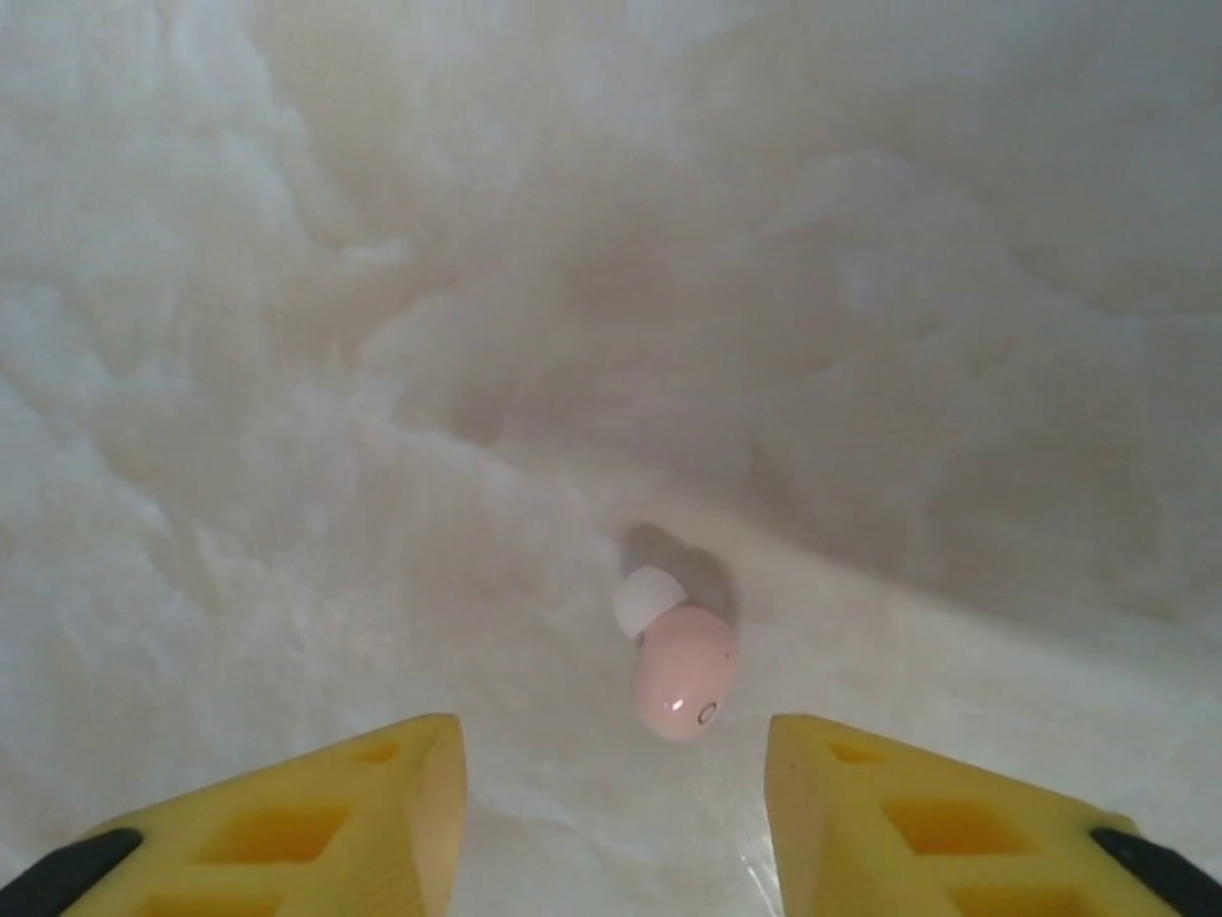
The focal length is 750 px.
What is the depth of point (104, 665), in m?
0.19
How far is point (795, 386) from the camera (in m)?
0.12
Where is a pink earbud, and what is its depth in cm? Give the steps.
Pixel: (690, 648)
Opposite edges: (664, 571), (699, 733)
Size in pixels = √((699 - 664)² + (733 - 571)²) = 166 px
Physical size ≈ 2.7 cm
Depth = focal length · physical size / size in pixels = 750 · 2.7 / 166 = 12.2 cm
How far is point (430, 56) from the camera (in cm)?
13.3
